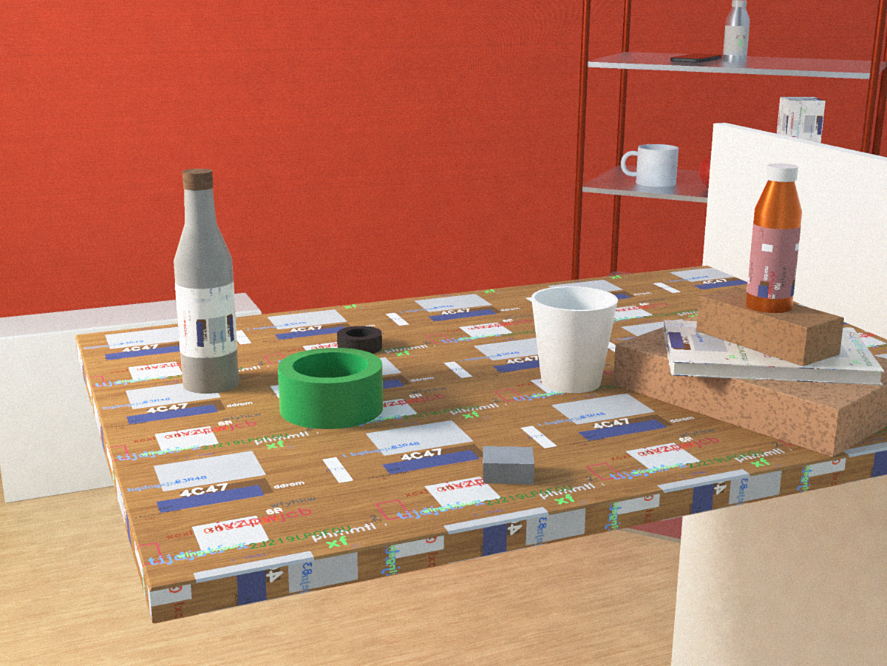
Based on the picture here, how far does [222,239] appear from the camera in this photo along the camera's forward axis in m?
1.16

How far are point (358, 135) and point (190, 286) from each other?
237.5cm

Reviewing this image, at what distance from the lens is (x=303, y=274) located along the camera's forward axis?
3.53m

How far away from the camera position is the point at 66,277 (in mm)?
3282

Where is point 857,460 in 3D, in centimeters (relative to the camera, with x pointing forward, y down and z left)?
(105.0, 11.9, -38.7)

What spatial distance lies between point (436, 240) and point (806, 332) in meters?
2.62

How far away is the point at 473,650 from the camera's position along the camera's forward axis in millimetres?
2216

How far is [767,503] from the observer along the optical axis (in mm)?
1626

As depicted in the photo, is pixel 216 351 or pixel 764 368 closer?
pixel 764 368

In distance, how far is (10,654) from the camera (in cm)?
219.6

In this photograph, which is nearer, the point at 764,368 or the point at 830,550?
the point at 764,368

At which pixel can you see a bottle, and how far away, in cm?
[205,293], 115.2 cm

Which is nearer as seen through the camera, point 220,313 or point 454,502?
point 454,502

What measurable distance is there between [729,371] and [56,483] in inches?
85.54

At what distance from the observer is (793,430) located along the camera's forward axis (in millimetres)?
1062

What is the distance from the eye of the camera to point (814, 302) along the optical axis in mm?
1481

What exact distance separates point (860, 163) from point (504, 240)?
2.39 m

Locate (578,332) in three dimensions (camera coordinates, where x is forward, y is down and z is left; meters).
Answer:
(1.160, 0.000, -0.139)
